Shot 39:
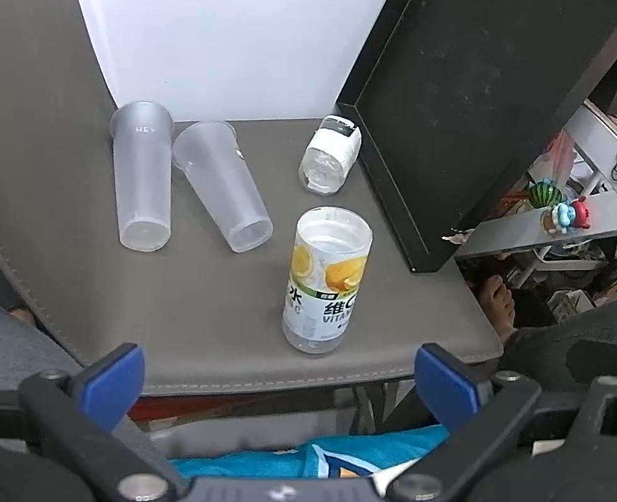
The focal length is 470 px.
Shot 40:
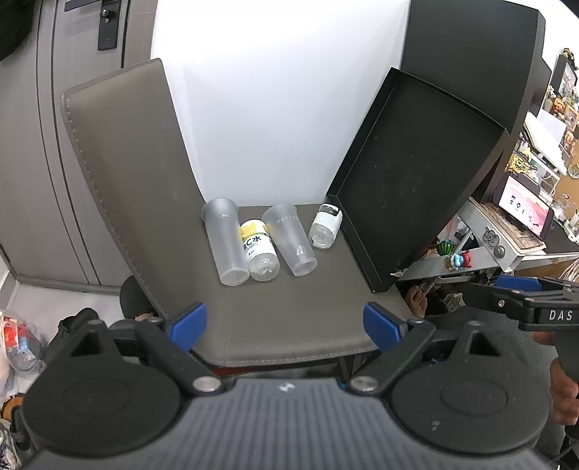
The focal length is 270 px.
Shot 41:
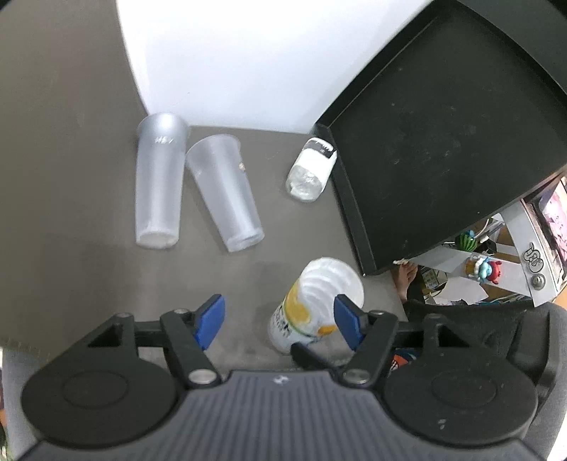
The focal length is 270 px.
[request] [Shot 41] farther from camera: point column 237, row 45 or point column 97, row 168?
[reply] Point column 237, row 45
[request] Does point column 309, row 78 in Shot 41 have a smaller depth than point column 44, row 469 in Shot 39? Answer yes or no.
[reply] No
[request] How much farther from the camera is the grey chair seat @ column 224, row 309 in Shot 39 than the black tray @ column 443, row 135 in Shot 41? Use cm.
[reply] 16 cm
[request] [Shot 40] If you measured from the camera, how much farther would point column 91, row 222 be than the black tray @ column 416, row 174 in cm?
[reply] About 18 cm
